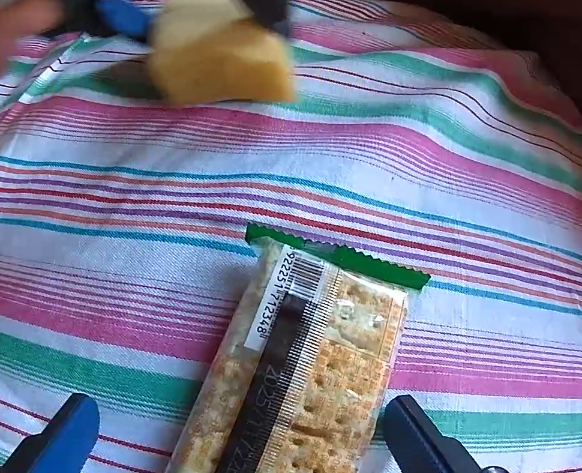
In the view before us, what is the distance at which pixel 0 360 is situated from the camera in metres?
0.098

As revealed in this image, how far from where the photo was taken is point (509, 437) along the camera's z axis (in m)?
0.101

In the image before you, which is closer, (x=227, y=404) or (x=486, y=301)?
(x=227, y=404)

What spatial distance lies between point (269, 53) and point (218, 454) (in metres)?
0.159

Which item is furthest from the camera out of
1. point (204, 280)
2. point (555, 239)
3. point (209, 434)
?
point (555, 239)

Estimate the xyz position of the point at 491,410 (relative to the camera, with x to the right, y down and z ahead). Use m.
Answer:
(0.073, 0.057, 0.106)

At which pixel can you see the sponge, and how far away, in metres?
[225,57], 0.153 metres

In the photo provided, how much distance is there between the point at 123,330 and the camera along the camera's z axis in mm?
109

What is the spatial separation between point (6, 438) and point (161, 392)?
0.210 ft

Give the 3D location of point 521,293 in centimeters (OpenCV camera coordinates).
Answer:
(9.6, 1.9, 12.9)

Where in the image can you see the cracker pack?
(290, 411)

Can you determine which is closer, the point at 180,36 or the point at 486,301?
the point at 486,301

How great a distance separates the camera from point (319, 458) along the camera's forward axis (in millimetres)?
87

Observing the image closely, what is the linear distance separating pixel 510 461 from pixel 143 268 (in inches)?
5.89

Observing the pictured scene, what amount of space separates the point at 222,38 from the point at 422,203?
4.51 inches

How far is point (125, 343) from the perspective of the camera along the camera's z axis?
10.7cm

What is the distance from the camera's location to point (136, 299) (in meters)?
0.114

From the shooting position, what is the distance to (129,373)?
0.336 feet

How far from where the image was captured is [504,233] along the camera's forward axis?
0.464 ft
